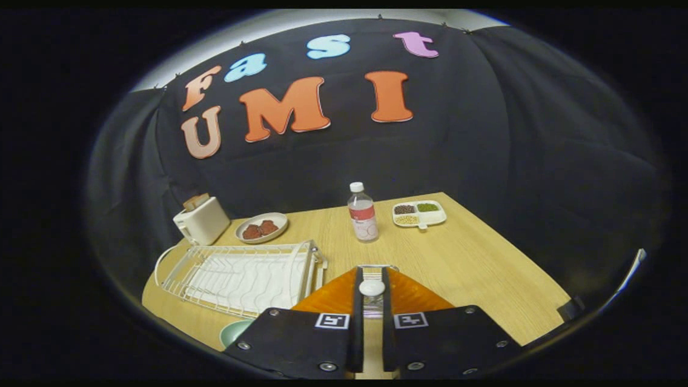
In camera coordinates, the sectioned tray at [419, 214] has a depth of 57 cm.
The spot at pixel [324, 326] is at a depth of 6 cm.
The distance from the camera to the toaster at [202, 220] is 55 cm.
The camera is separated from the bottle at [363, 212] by 46 cm.
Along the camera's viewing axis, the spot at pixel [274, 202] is 84 cm out.
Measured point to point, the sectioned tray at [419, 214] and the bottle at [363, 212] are 21 cm apart.
